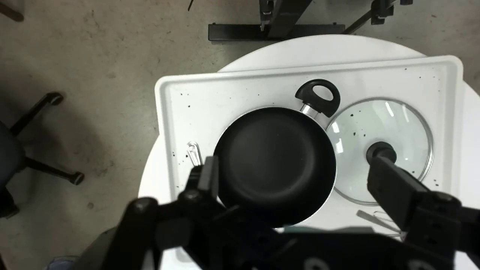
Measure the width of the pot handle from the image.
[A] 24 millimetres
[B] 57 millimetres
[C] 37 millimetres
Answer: B
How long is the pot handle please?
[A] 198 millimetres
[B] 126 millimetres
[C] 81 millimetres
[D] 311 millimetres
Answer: C
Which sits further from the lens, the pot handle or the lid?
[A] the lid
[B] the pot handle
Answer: A
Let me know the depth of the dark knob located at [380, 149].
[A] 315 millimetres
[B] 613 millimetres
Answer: B
